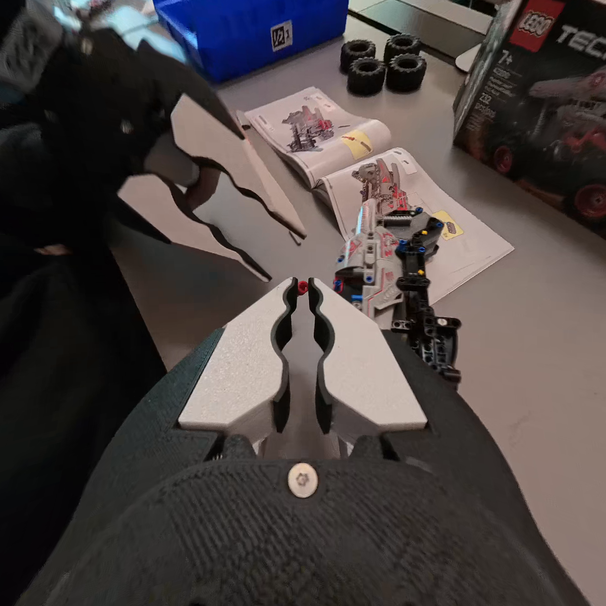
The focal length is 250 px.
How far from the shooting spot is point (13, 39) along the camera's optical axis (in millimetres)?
111

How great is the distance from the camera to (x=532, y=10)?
21.9cm

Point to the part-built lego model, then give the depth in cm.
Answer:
(377, 262), 19.8 cm

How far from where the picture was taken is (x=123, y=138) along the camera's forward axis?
5.67 inches

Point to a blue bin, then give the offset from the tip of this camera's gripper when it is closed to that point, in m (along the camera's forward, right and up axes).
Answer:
(249, 29), offset (0.239, -0.082, 0.406)

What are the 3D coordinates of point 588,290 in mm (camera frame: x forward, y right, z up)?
(243, 273, 12)

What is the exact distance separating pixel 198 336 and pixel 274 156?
262 millimetres

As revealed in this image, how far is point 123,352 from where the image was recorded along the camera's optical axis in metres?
0.237

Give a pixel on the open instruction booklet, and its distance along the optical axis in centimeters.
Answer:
[328, 144], 32.2 centimeters

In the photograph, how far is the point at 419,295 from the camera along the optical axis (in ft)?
0.618

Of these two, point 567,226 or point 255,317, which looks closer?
point 255,317

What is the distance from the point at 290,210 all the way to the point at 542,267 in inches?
10.49

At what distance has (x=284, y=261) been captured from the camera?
0.907 feet

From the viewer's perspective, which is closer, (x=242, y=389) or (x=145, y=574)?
(x=145, y=574)

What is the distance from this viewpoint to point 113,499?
1.97 inches

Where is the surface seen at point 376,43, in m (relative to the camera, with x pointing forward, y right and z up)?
(0.459, 0.133, 0.470)

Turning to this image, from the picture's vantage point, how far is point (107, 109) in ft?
0.461

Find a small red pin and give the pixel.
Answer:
(302, 287)

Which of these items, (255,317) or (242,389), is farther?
(255,317)

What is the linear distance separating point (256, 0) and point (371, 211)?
39.7cm

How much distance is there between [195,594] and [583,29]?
1.282 feet
